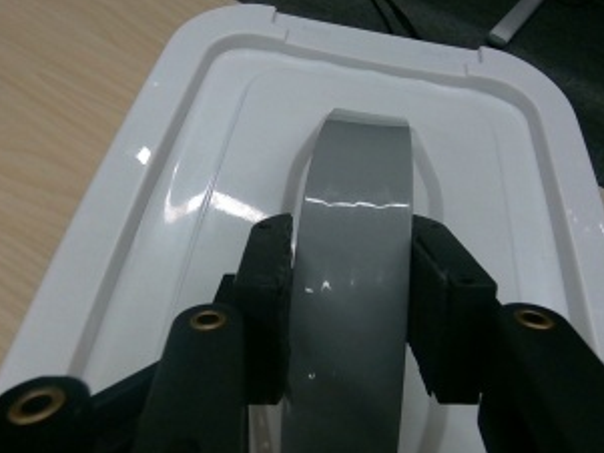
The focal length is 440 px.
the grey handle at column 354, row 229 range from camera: 0.095 m
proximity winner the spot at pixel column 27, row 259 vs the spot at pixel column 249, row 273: the spot at pixel column 249, row 273
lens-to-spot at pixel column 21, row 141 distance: 0.297 m
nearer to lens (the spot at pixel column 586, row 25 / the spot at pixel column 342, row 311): the spot at pixel column 342, row 311
